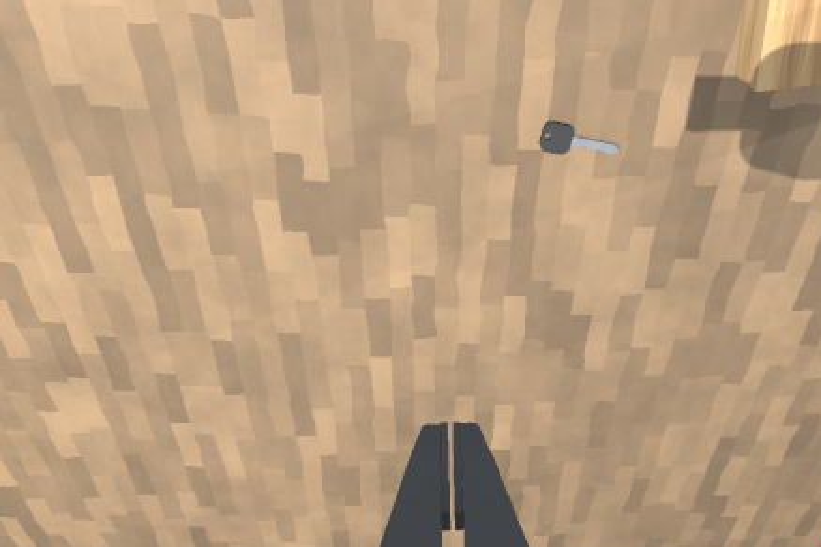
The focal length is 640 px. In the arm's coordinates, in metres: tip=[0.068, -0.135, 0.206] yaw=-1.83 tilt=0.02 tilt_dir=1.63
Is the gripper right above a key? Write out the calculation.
Key: pixel (568, 139)
Going straight down, the gripper lands at: (450, 20)
Gap right in the picture ≈ 0.068 m
Gap up in the picture ≈ -0.065 m
Picture right, in the arm's axes = (cos(yaw), sin(yaw)) = (cos(-1.83), sin(-1.83)) = (-0.256, -0.967)
Picture up, in the arm's axes = (-sin(yaw), cos(yaw)) = (0.967, -0.256)
Move = gap right · picture right + gap up · picture up = 0.068 · (-0.256, -0.967) + (-0.065) · (0.967, -0.256) = (-0.080, -0.049) m
New position = tip + move = (0.068, -0.135) + (-0.080, -0.049) = (-0.012, -0.184) m
Length of the move = √((-0.080)² + (-0.049)²) = 0.094 m
Lined up (within 0.02 m)? 0.094 ≥ 0.02, so no
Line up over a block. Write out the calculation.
Block: pixel (805, 25)
Going straight down, the gripper lands at: (450, 20)
Gap right in the picture ≈ 0.176 m
Gap up in the picture ≈ 0.004 m
Picture right, in the arm's axes = (cos(yaw), sin(yaw)) = (cos(-1.83), sin(-1.83)) = (-0.256, -0.967)
Picture up, in the arm's axes = (-sin(yaw), cos(yaw)) = (0.967, -0.256)
Move = gap right · picture right + gap up · picture up = 0.176 · (-0.256, -0.967) + 0.004 · (0.967, -0.256) = (-0.041, -0.171) m
New position = tip + move = (0.068, -0.135) + (-0.041, -0.171) = (0.027, -0.306) m
Length of the move = √((-0.041)² + (-0.171)²) = 0.176 m
Lined up already (within 0.02 m)? 0.176 ≥ 0.02, so no
